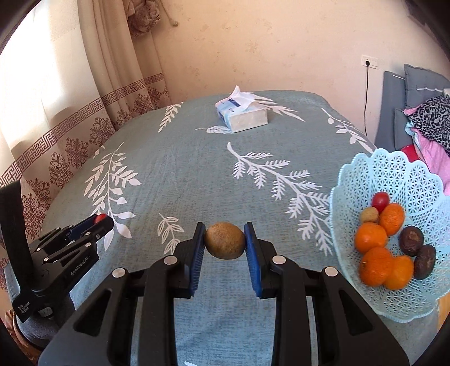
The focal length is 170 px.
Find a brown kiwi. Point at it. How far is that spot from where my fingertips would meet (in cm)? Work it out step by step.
Where the fingertips would meet: at (224, 232), depth ~ 12.9 cm
Brown kiwi: at (224, 240), depth ~ 10.4 cm
Ahead = object depth - fingertip depth = 10.4 - 12.9 = -2.5 cm
Right of the fingertips ~ -0.1 cm
Down from the fingertips ~ -0.2 cm
Straight-line distance = sqrt(ahead**2 + right**2 + down**2) = sqrt((-2.5)**2 + (-0.1)**2 + (-0.2)**2) = 2.5 cm
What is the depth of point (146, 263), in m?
0.189
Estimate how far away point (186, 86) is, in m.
1.056
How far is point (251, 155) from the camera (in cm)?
30.7
